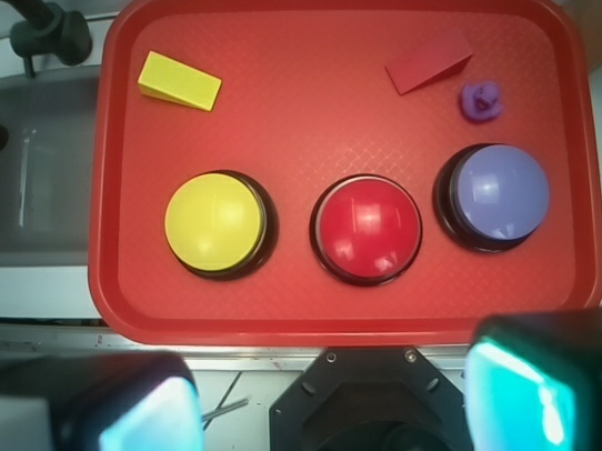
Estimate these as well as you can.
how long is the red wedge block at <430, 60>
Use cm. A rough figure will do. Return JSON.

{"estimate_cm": 7}

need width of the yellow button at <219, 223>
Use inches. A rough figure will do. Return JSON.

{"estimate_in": 3}

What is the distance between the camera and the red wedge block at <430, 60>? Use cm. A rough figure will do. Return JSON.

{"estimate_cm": 30}

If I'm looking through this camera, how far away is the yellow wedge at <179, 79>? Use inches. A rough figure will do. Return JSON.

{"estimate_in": 12}

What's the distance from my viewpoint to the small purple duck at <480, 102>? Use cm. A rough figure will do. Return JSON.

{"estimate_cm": 29}

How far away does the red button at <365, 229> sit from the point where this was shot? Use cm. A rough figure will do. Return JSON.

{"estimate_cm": 27}

